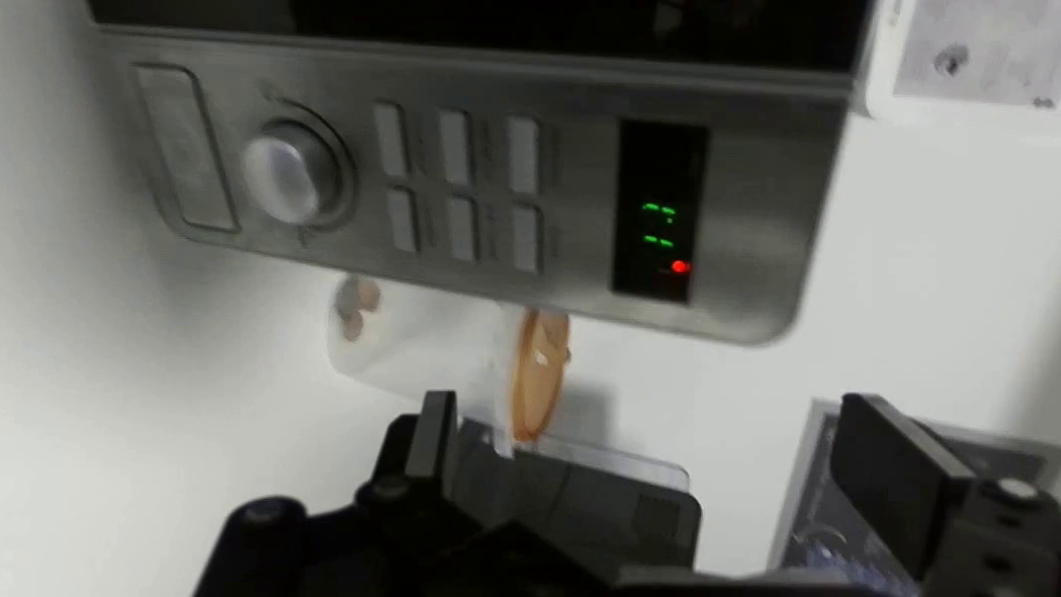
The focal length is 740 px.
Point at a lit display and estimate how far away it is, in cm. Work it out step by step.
Position in the image: (657, 178)
Edges: (616, 207), (698, 215)
Size in the image = √((698 − 616)² + (215 − 207)²) = 82 px
Actual size ≈ 2.2 cm
Distance from the camera = focal length × actual size / size in the image = 740 × 2.2 / 82 = 19.9 cm
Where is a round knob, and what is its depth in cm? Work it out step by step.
Position in the image: (288, 173)
Edges: (261, 208), (326, 143)
Size in the image = √((326 − 261)² + (208 − 143)²) = 92 px
Actual size ≈ 3.1 cm
Distance from the camera = focal length × actual size / size in the image = 740 × 3.1 / 92 = 24.9 cm
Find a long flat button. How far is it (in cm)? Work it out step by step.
Position in the image: (187, 149)
Edges: (161, 64), (209, 227)
Size in the image = √((209 − 161)² + (227 − 64)²) = 170 px
Actual size ≈ 5.7 cm
Distance from the camera = focal length × actual size / size in the image = 740 × 5.7 / 170 = 24.8 cm
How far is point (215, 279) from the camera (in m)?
0.331
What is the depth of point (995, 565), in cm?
9.4
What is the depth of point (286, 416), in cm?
40.4
